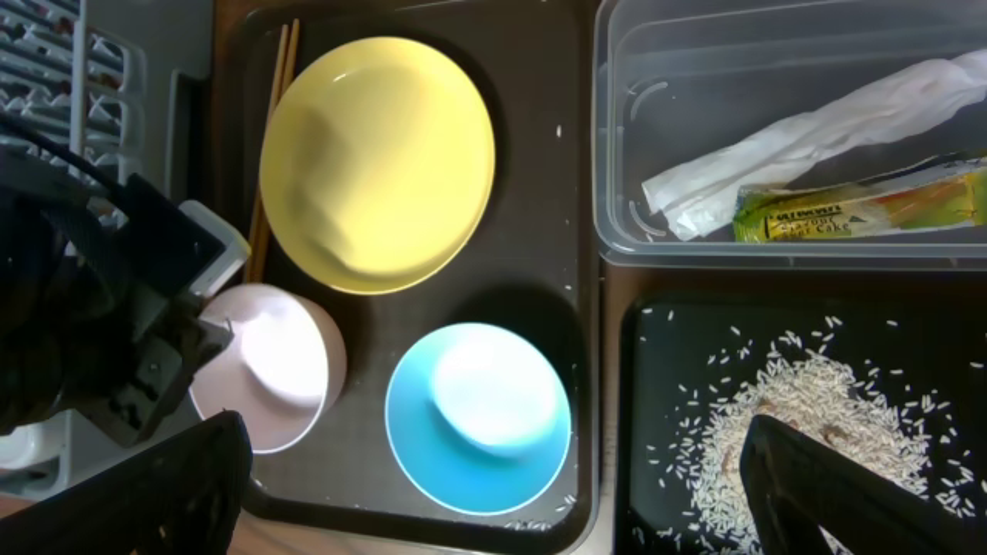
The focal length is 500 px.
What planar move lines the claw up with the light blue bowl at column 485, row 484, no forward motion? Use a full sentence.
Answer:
To aim the arm at the light blue bowl at column 485, row 484, jog it 0.4 centimetres to the left and 19.4 centimetres down.
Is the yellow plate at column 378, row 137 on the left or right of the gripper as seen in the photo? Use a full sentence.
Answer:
Relative to the gripper, the yellow plate at column 378, row 137 is on the left.
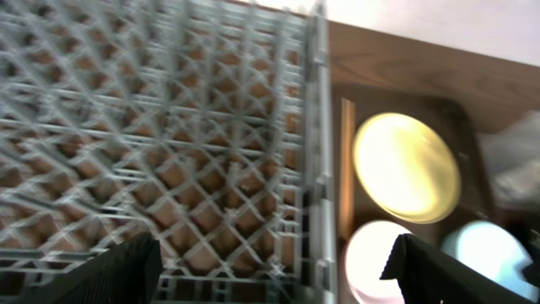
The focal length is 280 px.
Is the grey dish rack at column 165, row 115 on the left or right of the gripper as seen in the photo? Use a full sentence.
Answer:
Relative to the gripper, the grey dish rack at column 165, row 115 is on the left.
